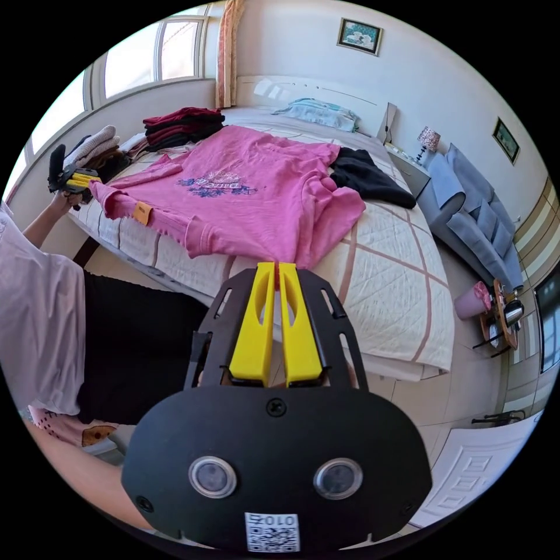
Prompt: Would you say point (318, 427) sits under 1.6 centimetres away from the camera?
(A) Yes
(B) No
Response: B

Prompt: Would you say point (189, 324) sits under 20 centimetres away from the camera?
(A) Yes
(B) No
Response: B

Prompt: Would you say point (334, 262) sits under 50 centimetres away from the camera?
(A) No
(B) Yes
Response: B

